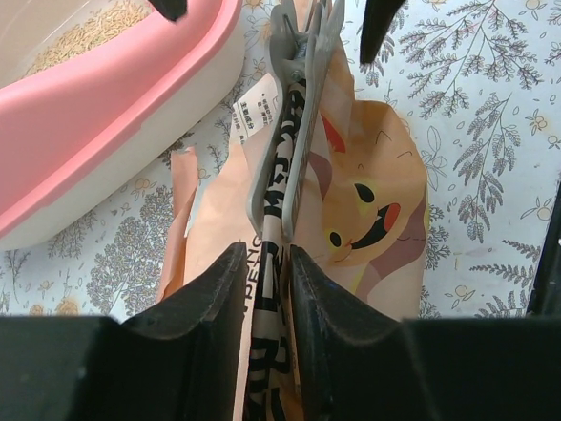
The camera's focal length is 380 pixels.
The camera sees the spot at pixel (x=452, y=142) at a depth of 275 mm.
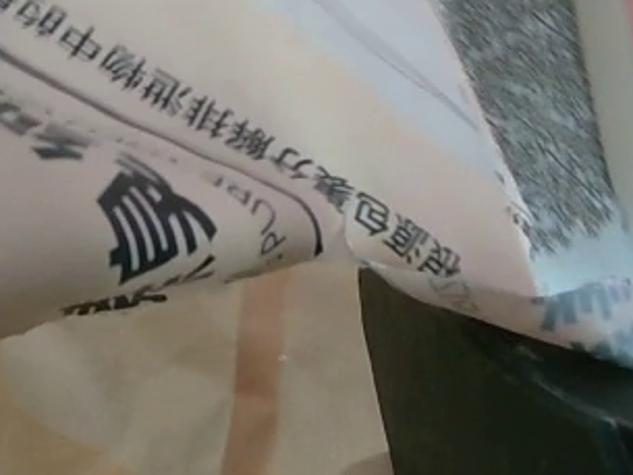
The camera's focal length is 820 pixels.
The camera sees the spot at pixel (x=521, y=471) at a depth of 89 mm.
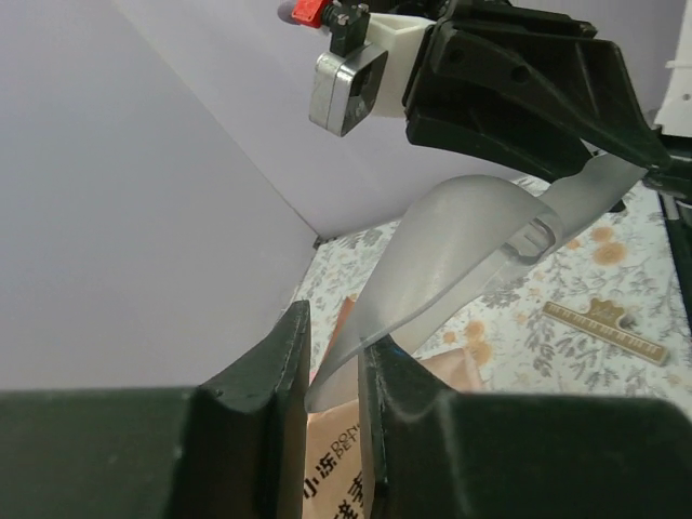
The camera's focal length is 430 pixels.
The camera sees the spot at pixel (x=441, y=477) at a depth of 33 mm.
